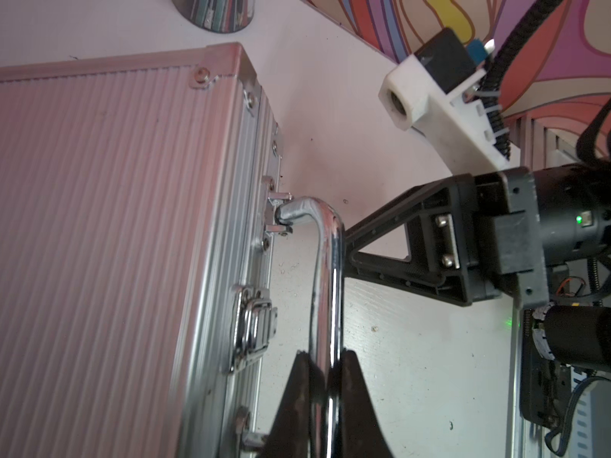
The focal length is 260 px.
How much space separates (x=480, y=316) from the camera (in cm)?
29.4

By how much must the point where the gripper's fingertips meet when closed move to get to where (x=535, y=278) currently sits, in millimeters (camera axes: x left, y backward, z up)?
(-112, -29, 26)

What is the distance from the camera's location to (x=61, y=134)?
9.8 centimetres

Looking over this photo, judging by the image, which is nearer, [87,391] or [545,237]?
[87,391]

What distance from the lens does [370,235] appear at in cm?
16.2

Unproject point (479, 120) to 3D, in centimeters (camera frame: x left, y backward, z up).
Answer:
(-10.5, -14.9, 6.1)

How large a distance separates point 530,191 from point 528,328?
27.3 centimetres

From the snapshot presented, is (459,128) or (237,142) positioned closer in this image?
(237,142)

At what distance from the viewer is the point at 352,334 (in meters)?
0.244

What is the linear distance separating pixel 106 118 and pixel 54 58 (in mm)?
204

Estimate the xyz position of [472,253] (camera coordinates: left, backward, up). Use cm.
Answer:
(-9.7, -14.5, -1.3)

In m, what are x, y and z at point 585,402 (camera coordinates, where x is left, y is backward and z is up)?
(-0.356, -0.312, -0.206)

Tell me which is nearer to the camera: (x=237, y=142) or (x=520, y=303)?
(x=237, y=142)

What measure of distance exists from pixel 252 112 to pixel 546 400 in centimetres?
41.7

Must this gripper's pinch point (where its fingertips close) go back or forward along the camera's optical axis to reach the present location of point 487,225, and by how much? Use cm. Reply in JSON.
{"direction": "forward", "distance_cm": 3.7}

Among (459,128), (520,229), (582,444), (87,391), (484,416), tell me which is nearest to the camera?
(87,391)

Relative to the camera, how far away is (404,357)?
255mm

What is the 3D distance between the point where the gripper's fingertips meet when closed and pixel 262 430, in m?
0.153

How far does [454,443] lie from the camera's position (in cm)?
25.3

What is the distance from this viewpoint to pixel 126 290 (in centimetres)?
8.2

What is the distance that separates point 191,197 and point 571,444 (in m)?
0.479

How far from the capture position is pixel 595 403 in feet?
1.038

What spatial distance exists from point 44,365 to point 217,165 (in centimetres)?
7.8

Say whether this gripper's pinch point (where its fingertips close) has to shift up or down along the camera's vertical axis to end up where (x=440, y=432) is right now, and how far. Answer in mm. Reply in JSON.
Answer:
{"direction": "down", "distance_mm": 139}

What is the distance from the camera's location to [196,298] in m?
0.077

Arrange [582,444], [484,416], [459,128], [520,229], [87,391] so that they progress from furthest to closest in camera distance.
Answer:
[582,444]
[484,416]
[459,128]
[520,229]
[87,391]

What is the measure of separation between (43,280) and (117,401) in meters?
0.046
